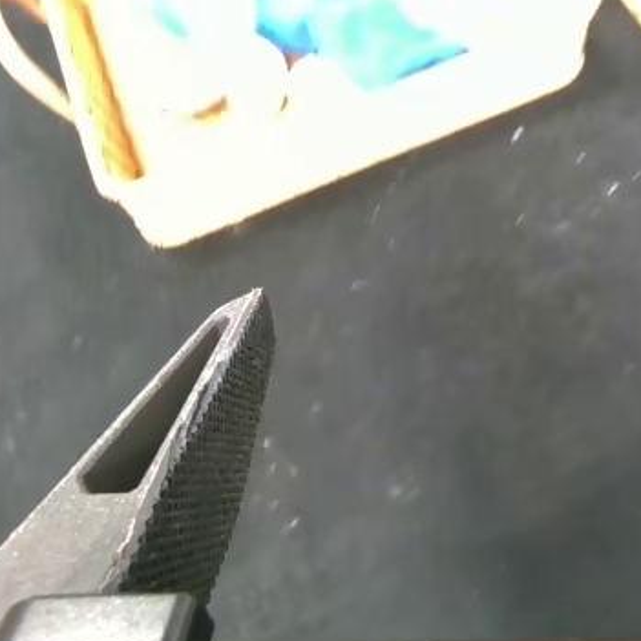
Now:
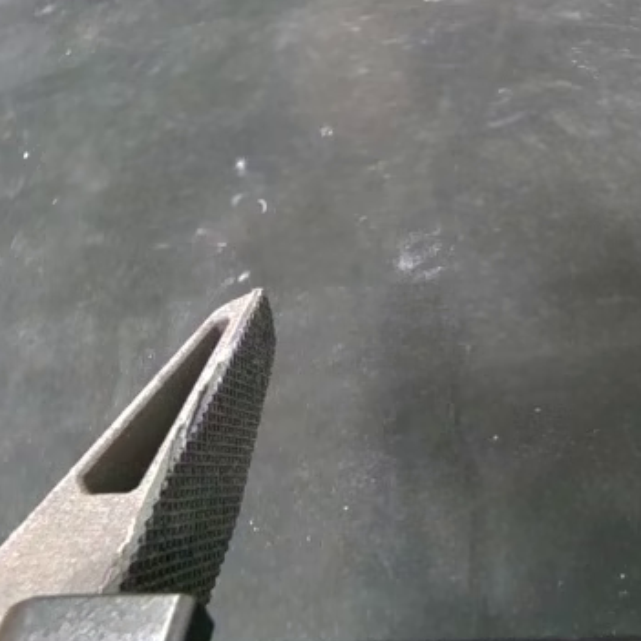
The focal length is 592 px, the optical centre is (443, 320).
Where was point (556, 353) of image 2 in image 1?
[495, 532]
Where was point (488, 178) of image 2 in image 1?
[429, 422]
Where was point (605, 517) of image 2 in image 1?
[543, 624]
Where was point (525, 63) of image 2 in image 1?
[431, 329]
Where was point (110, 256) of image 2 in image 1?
hidden
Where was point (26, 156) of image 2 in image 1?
hidden
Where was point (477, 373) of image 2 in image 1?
[454, 557]
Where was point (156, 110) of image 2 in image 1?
hidden
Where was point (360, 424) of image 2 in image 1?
[395, 607]
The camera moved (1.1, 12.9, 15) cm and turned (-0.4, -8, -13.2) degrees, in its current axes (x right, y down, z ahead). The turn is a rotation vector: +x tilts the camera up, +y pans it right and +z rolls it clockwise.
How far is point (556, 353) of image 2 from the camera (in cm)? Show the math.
In image 1: (495, 532)
Lens distortion: small
With the camera's turn undone = (495, 532) rotated by (0.4, 8, 13.2) degrees = (528, 547)
Disparity in y = 547 − 353 = 194 px
Pixels from centre = 547 − 320 = 227 px
Depth = (focal length × move down − pixels from centre × move ahead) / disparity = (592 × 12.9 − 227 × 15) / 194 = (7636.8 − 3405) / 194 = 4231.8 / 194 = 21.8 cm
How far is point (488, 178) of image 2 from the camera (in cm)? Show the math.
In image 1: (429, 422)
Lens distortion: small
With the camera's turn undone = (429, 422) rotated by (0.4, 8, 13.2) degrees = (489, 422)
Disparity in y = 422 − 178 = 244 px
Pixels from centre = 422 − 320 = 102 px
Depth = (focal length × move down − pixels from centre × move ahead) / disparity = (592 × 12.9 − 102 × 15) / 244 = (7636.8 − 1530) / 244 = 6106.8 / 244 = 25.0 cm
